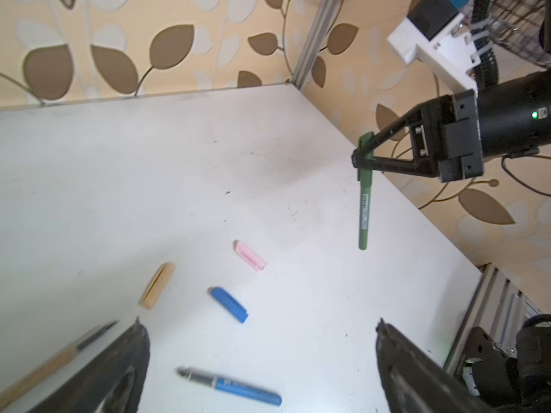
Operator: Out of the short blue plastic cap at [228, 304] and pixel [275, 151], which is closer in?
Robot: the short blue plastic cap at [228, 304]
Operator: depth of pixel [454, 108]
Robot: 0.191 metres
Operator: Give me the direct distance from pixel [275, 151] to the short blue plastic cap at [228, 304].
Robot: 0.338 metres
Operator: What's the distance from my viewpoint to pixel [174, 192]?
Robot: 0.383 metres
